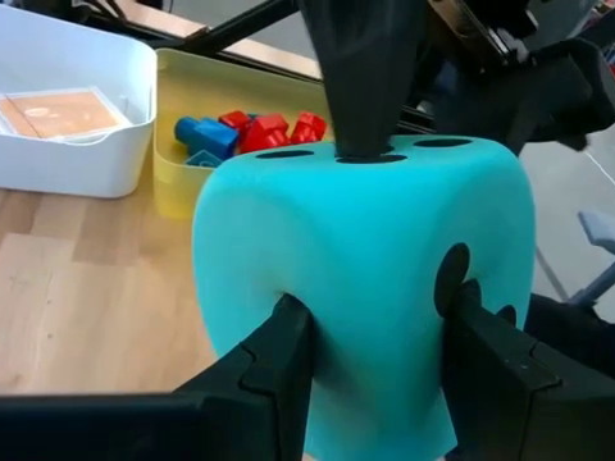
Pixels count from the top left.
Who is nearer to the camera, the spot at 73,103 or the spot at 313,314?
The spot at 313,314
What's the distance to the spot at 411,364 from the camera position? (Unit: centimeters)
8.3 cm
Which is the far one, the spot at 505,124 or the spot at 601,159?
The spot at 601,159
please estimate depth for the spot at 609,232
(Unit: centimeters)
85.4 cm
